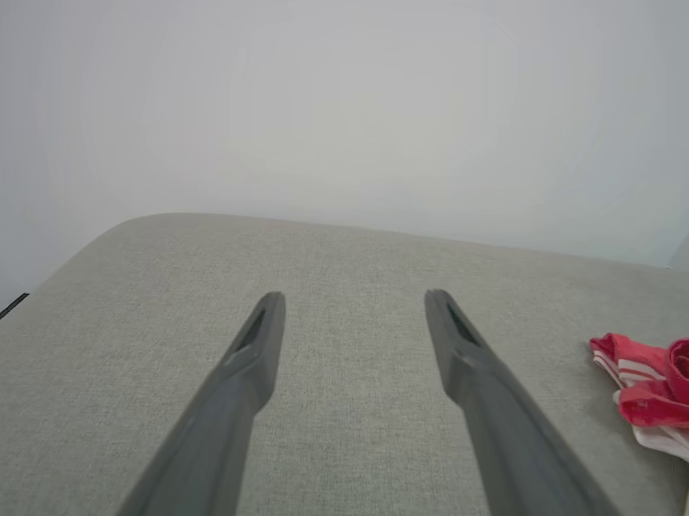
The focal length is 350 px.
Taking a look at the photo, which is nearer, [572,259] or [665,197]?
[572,259]

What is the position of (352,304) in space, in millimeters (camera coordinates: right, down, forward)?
(6, 42, 326)

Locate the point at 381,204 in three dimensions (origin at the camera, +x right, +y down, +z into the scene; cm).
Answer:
(6.5, -9.7, 62.7)

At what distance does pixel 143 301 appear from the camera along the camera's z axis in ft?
1.043

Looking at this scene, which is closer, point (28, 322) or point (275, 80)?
point (28, 322)

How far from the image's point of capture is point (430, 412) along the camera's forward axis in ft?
0.795

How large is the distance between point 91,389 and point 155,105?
1.474 ft

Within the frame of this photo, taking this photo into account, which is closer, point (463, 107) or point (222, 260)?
point (222, 260)

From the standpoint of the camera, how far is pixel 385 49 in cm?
49.9

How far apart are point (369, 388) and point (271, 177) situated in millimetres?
435

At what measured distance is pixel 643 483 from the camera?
0.212m

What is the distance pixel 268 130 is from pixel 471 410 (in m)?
0.558

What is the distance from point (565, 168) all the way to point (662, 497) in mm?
545

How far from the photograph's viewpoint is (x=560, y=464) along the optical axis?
2.13 inches

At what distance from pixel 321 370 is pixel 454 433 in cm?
10.0

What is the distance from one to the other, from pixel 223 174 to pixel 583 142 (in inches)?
24.35

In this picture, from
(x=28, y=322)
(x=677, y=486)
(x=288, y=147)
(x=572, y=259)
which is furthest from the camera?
(x=288, y=147)

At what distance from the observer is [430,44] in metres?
0.497

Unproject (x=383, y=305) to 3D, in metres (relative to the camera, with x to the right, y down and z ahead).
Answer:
(0.035, 0.044, 0.327)

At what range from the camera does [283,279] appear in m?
0.354

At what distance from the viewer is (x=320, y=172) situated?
59.4 cm

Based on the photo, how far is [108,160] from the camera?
0.574 m

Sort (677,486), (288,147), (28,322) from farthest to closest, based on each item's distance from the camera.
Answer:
(288,147) > (28,322) > (677,486)
